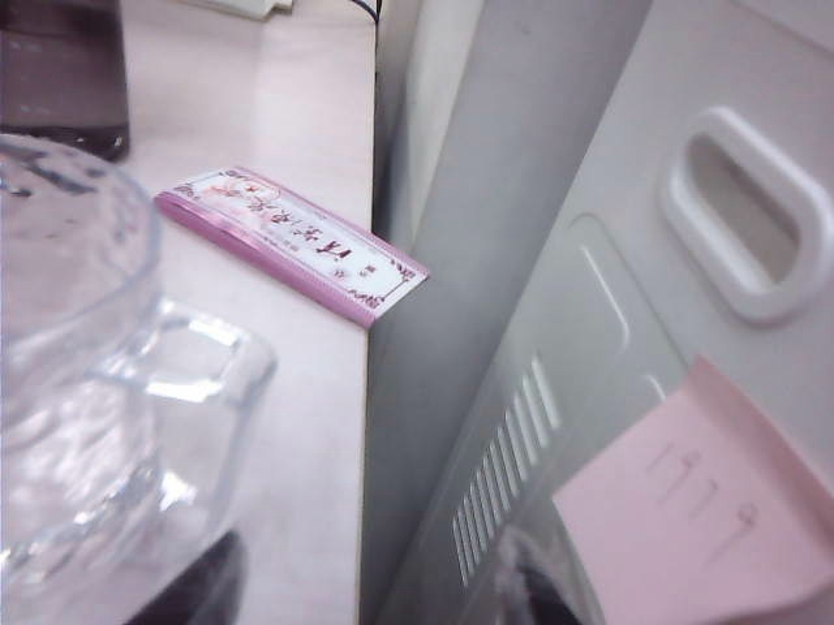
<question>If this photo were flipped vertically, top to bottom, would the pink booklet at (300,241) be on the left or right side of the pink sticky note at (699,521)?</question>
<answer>Left.</answer>
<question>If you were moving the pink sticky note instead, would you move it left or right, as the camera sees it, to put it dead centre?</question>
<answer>Left.</answer>
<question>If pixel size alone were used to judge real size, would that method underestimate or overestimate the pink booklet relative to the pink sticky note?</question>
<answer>Underestimate.</answer>
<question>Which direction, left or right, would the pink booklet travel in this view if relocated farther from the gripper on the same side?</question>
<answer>Left.</answer>
